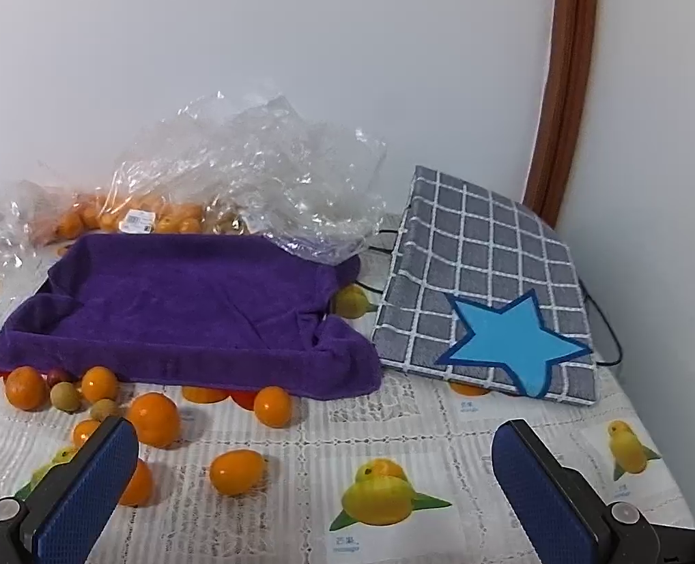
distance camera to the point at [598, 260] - 57.0 centimeters
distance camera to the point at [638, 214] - 47.4 centimeters
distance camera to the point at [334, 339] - 36.0 centimeters
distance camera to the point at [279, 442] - 31.2 centimeters
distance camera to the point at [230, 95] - 58.5 centimeters
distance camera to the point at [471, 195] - 56.6 centimeters
